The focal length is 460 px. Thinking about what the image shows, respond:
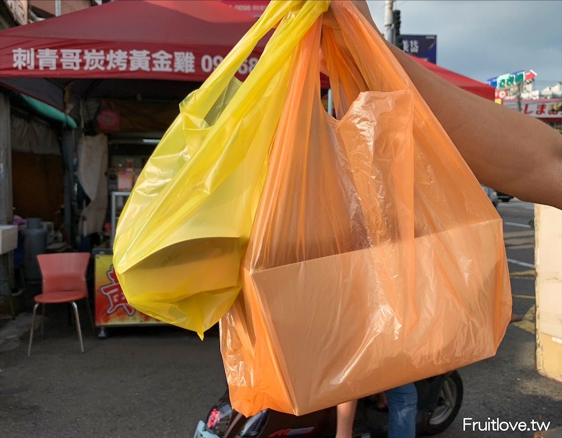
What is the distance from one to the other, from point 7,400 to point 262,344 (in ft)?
10.7

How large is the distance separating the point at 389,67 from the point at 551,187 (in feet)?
1.87

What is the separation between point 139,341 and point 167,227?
4.08m

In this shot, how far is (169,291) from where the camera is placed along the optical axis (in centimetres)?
95

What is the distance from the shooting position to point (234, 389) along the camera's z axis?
1.21 m

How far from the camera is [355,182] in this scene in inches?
43.0

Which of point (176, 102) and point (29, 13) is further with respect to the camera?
point (29, 13)

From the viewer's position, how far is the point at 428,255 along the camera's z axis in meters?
1.10

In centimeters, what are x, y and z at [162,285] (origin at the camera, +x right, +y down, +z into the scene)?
(-24, 14, 94)

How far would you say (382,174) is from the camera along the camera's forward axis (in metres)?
1.08

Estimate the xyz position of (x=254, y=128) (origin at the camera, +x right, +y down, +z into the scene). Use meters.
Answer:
(-0.06, -0.21, 1.07)

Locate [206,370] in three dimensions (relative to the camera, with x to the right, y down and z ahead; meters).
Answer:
(-0.65, 1.32, 3.98)

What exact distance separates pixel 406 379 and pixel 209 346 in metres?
3.72

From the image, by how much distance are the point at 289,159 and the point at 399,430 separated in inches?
71.3

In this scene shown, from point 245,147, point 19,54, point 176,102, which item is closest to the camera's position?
point 245,147

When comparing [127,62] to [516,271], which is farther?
[516,271]

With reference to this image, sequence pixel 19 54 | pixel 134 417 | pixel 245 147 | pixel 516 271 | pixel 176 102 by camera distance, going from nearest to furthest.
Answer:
pixel 245 147, pixel 134 417, pixel 19 54, pixel 176 102, pixel 516 271

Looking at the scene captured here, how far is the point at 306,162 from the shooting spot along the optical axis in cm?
105

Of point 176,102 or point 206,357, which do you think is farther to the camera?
point 176,102

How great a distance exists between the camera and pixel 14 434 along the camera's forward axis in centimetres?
292

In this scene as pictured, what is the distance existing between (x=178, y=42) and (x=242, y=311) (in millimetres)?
3483

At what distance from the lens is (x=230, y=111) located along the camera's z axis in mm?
1053

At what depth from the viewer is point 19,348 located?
4359 millimetres
